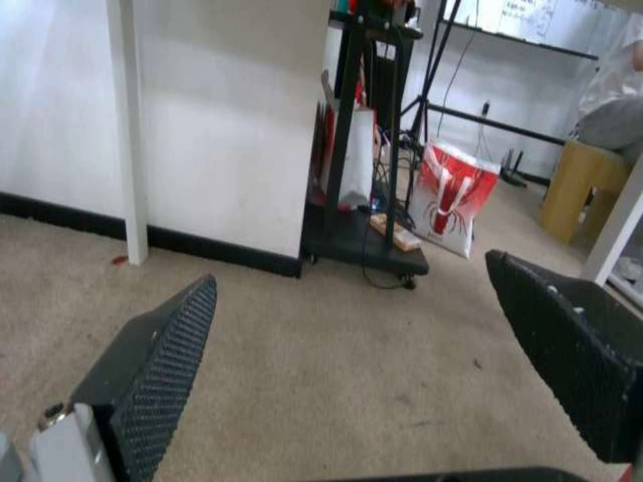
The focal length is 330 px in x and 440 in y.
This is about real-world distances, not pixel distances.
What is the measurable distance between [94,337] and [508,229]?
184.1 centimetres

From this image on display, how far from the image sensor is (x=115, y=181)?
2.830 feet

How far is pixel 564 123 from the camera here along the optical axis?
2.775 m

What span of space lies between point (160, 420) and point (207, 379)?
60.0 centimetres

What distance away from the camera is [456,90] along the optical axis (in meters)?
2.694

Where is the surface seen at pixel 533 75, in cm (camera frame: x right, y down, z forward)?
(172.5, -106.6, 264.4)

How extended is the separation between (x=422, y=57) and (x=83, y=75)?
7.837ft

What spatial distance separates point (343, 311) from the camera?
0.884 meters

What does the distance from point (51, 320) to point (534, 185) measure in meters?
3.325

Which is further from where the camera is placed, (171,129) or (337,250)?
(337,250)

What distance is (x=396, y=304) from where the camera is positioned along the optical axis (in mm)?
964

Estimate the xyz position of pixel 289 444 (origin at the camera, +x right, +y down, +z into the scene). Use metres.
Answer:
(-0.059, 0.254, 0.565)

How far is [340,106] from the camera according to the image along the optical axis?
907 mm

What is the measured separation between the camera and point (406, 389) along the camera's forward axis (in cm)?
72.1

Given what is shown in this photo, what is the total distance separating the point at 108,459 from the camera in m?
0.067

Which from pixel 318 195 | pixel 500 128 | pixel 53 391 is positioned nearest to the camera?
pixel 53 391

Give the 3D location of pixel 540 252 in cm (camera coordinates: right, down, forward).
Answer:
(108.1, 1.1, 160.9)

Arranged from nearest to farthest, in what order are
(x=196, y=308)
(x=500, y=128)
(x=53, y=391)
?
(x=196, y=308)
(x=53, y=391)
(x=500, y=128)

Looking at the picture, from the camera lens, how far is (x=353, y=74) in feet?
2.902

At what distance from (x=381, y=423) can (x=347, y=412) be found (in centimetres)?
6.9

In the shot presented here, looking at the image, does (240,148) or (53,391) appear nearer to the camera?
(53,391)

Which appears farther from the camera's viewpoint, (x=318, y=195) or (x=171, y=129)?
(x=318, y=195)

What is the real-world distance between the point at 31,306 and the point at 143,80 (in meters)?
0.445
